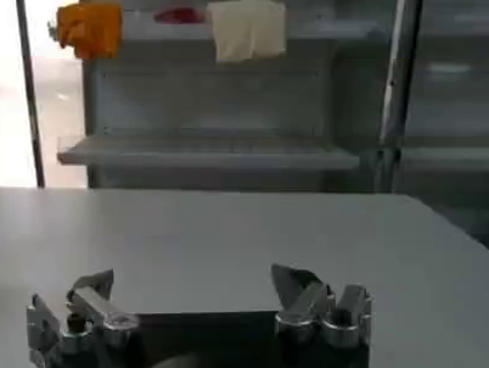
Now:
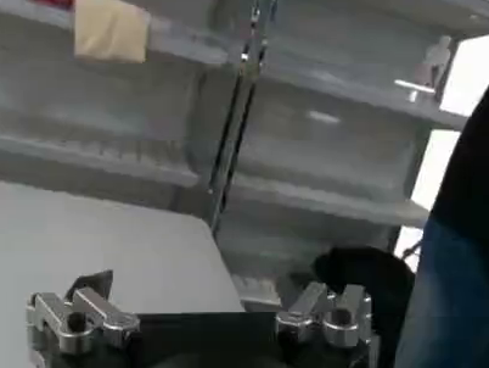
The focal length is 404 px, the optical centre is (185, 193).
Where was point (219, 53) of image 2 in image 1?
[363, 24]
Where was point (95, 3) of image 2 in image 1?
[230, 7]
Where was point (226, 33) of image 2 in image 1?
[365, 2]
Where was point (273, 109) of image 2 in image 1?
[422, 70]
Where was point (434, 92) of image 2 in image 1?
out of view
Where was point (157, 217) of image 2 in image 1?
[365, 200]
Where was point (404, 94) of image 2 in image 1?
out of view
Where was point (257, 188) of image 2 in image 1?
[426, 158]
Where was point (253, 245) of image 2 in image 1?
hidden
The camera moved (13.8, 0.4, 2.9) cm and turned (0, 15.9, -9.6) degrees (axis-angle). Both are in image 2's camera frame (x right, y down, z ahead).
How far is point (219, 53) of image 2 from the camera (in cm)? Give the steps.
Same point in image 1: (363, 24)
Lens distortion: small
Without the rotation = (363, 24) rotated by (0, -15.9, 9.6) degrees = (264, 59)
Disparity in x = 264 - 219 = 45 px
Pixels from centre = 264 - 185 = 79 px
Depth = (focal length * move right - pixels from centre * move ahead) / disparity = (404 * 13.8 - 79 * 2.9) / 45 = (5575.2 - 229.1) / 45 = 5346.1 / 45 = 118.8 cm
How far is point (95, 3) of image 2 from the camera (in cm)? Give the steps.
Same point in image 1: (230, 7)
Lens distortion: small
Without the rotation = (230, 7) rotated by (0, -15.9, 9.6) degrees = (148, 8)
Disparity in x = 148 - 95 = 53 px
Pixels from centre = 148 - 185 = -37 px
Depth = (focal length * move right - pixels from centre * move ahead) / disparity = (404 * 13.8 - (-37) * 2.9) / 53 = (5575.2 - (-107.3)) / 53 = 5682.5 / 53 = 107.2 cm
